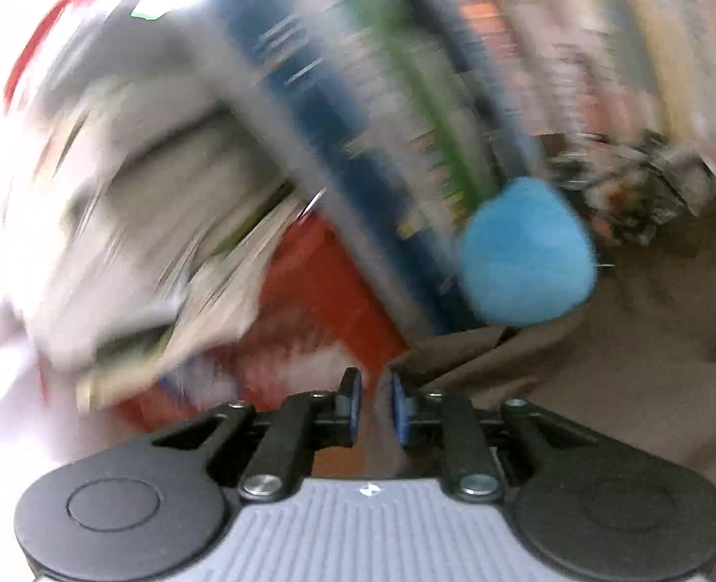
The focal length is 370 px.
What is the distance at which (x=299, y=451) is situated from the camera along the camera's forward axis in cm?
7.0

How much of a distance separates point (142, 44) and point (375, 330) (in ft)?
0.844

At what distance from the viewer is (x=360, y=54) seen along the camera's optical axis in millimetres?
193

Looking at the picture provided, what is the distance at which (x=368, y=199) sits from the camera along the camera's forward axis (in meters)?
0.243

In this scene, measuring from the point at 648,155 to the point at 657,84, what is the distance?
0.067 metres

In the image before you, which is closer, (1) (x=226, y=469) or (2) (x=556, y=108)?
(1) (x=226, y=469)

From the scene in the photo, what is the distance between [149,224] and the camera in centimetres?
17.0

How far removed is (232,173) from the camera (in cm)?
20.2

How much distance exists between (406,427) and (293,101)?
20.5cm

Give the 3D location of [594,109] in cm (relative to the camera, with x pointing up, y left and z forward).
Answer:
(13.1, -17.1, 20.1)

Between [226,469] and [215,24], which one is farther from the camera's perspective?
[215,24]

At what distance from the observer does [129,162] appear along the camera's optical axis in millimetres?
157

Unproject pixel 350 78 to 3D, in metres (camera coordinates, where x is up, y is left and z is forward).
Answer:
(0.131, 0.006, 0.201)

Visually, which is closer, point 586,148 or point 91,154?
point 91,154

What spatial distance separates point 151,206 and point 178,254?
0.098 feet

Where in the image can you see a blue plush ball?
(529, 251)

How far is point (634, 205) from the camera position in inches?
8.12

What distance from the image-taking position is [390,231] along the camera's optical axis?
0.834ft
